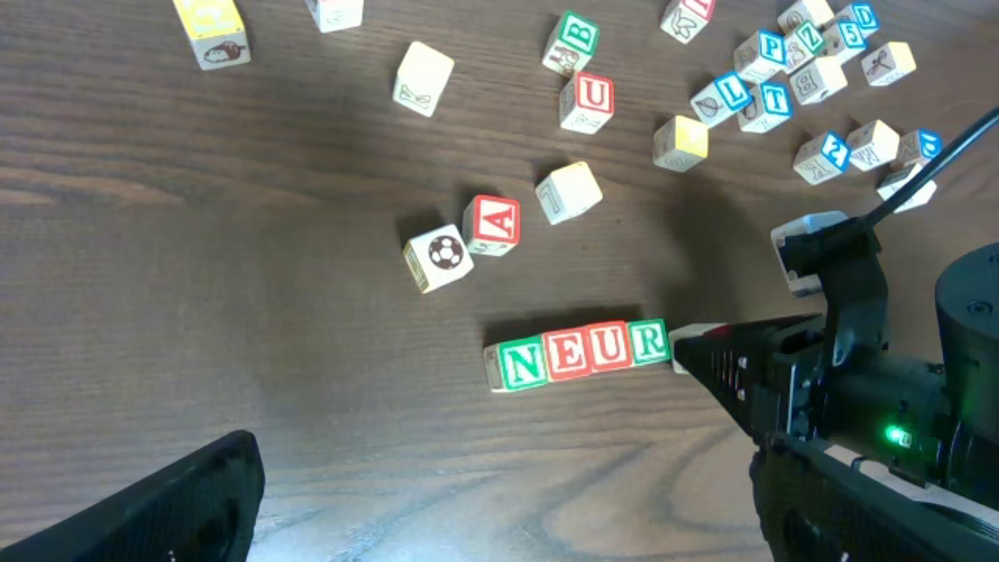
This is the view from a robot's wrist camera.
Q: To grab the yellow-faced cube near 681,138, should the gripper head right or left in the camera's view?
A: Right.
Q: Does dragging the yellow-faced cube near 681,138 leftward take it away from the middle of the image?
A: No.
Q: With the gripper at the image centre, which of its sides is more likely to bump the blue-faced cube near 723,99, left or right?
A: Right.
